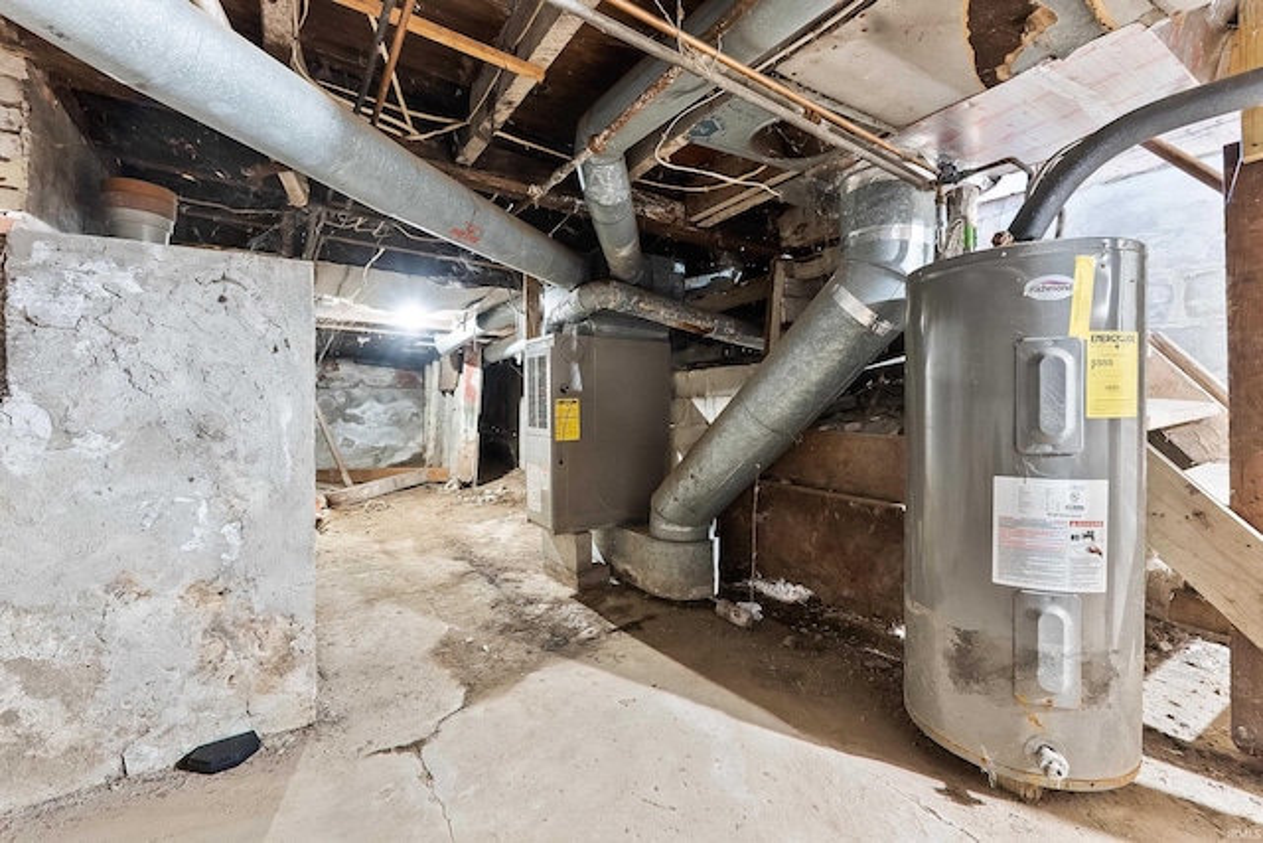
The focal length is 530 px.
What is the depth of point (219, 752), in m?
1.52
